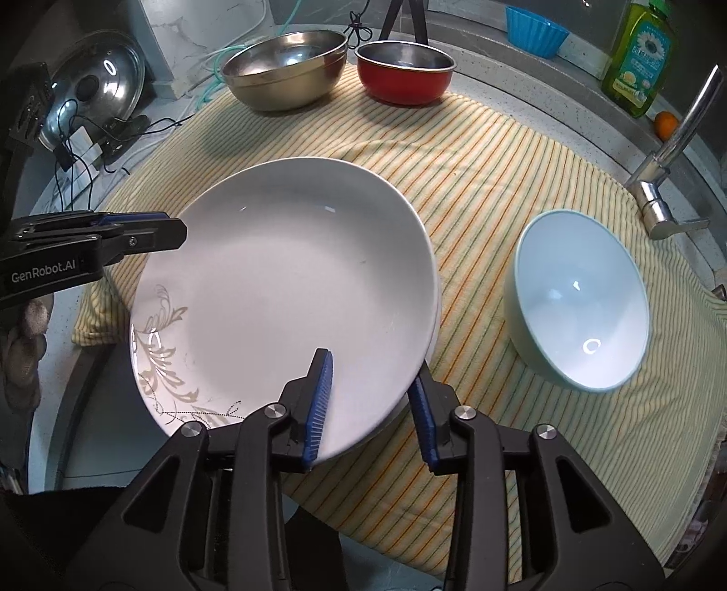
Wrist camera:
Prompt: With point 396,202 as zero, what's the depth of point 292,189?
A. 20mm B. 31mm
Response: B

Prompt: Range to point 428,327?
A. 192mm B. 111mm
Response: B

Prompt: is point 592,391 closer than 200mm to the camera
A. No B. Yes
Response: B

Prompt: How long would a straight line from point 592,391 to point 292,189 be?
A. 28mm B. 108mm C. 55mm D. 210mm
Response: D

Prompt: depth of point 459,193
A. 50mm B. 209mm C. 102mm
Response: B

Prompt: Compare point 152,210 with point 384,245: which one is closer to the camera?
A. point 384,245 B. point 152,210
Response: A

